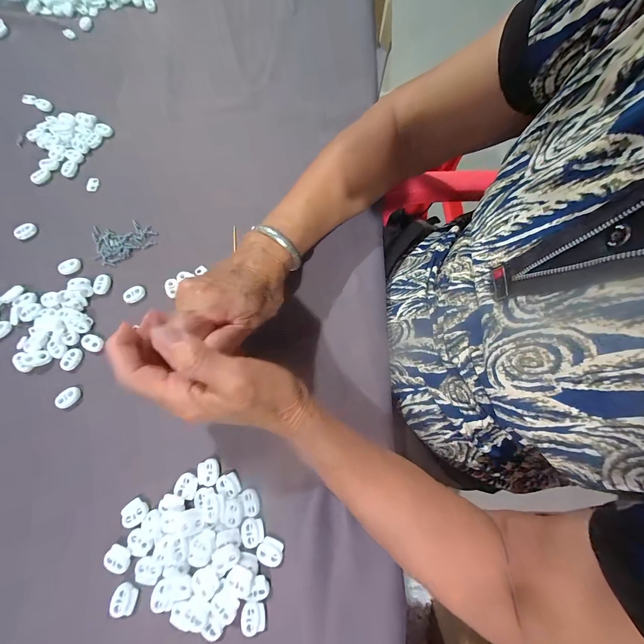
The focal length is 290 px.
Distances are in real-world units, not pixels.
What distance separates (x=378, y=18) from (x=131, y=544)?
1.298m

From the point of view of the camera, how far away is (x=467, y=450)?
30.5cm

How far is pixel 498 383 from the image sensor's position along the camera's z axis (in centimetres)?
21.8

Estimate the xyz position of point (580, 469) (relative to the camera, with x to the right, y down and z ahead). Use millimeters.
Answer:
(167, 95, 186)

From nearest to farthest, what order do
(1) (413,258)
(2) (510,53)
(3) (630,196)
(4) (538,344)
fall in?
(3) (630,196), (4) (538,344), (2) (510,53), (1) (413,258)

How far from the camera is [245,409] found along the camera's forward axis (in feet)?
0.609

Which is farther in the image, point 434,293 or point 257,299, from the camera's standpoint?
point 434,293

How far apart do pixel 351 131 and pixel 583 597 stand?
401 mm

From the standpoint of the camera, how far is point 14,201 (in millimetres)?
436

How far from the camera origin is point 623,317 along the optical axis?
152 millimetres

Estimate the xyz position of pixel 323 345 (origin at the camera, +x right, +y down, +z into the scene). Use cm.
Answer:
(0.2, 2.5, 30.5)

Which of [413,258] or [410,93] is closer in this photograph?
[410,93]

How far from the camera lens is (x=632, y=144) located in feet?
0.519

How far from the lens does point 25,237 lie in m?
0.334

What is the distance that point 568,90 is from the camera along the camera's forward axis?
189 millimetres

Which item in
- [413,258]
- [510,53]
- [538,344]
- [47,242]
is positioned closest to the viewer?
[538,344]

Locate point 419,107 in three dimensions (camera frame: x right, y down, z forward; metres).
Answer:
(0.094, -0.207, 0.277)

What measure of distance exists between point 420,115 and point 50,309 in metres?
0.424

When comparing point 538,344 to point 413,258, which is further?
point 413,258

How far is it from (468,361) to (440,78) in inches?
10.29

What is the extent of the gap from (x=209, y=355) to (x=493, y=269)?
0.732 ft

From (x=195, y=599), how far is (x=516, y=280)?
35.6 cm

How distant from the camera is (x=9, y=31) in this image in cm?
42.2
